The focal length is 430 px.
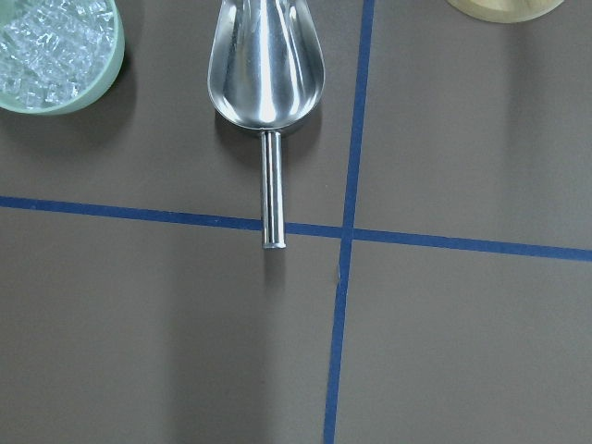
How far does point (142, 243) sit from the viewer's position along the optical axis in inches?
15.27

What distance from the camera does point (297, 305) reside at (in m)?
0.381

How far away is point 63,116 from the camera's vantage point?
0.396 metres

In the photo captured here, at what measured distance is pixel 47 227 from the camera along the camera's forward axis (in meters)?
0.391

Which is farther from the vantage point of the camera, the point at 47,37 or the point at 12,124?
the point at 12,124

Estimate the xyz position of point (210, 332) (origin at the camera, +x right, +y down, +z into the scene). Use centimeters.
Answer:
(-7.7, 10.0, 38.2)

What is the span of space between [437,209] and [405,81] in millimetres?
120

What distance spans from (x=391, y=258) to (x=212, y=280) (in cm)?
16.2

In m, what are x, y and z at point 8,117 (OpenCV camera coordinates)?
(-0.269, -0.097, 0.397)

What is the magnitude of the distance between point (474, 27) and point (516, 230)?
189 mm

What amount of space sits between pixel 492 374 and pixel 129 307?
0.327 meters

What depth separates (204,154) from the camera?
39.0 cm

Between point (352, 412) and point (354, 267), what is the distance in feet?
0.414

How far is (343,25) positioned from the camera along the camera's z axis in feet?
1.289

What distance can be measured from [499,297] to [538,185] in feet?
0.348

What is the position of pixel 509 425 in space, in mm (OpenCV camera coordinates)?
(185, 179, 371)

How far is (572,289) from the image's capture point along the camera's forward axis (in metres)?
0.376

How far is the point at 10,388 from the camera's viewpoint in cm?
38.4

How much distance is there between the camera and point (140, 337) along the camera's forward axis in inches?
15.10

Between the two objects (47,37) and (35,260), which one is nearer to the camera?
(47,37)
